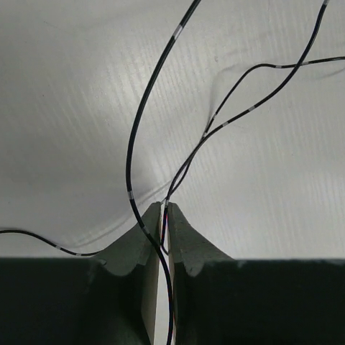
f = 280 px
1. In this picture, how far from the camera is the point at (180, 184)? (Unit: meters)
0.174
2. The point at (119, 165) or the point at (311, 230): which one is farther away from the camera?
point at (311, 230)
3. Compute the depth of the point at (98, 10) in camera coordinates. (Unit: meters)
0.133
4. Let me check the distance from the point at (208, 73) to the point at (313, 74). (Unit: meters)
0.073
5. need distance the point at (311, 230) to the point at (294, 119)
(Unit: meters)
0.093
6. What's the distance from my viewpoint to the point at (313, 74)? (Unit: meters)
0.180
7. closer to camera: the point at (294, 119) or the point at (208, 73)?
point at (208, 73)
